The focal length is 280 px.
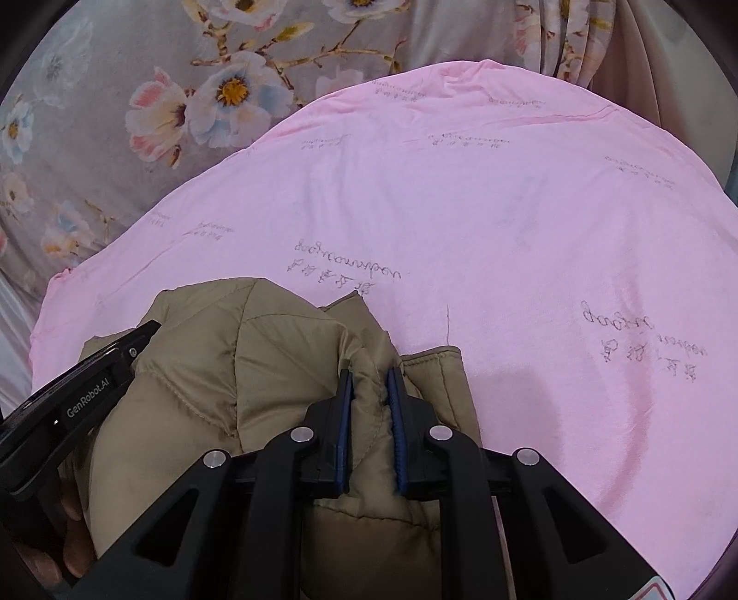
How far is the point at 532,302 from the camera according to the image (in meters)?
0.14

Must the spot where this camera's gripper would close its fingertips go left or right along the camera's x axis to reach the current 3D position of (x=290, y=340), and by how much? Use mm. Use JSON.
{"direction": "left", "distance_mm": 37}

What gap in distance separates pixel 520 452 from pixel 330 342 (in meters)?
0.09

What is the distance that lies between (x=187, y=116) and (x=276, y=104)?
186 millimetres

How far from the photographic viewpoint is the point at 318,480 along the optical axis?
64mm

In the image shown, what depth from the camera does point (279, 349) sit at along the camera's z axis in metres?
0.12

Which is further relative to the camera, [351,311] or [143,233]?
[143,233]

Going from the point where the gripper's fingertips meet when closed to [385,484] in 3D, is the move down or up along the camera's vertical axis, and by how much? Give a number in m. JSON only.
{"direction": "down", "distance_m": 0.022}

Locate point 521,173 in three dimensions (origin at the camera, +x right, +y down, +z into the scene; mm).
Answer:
(135, -121, 209)

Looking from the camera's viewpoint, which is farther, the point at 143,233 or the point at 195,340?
the point at 143,233

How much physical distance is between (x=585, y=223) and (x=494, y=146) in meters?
0.15

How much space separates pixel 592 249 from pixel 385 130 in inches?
12.28

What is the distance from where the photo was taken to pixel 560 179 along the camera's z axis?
191mm

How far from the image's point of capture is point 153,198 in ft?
1.61

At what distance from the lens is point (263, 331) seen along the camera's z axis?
122 millimetres

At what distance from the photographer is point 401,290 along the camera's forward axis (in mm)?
167

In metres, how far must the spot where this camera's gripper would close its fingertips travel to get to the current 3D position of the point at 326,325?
0.04

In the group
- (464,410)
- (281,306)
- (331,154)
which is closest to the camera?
(464,410)

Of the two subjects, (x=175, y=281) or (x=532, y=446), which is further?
(x=175, y=281)

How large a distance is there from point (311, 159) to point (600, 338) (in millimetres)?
377

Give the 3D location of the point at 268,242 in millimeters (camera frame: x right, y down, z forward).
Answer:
(-95, -62, 249)

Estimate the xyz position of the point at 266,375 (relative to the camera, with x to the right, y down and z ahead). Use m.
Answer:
(-0.044, 0.028, 0.113)

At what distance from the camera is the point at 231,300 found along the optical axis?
12.6cm

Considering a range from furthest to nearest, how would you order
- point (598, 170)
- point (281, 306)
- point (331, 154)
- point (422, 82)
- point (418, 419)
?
point (422, 82)
point (331, 154)
point (598, 170)
point (281, 306)
point (418, 419)

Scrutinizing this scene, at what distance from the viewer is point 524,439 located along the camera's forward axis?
0.10 metres

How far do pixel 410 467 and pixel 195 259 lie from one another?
32.9 cm

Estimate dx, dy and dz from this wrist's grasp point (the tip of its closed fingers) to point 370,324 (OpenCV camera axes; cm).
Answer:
(-0.1, -2.8, 1.3)
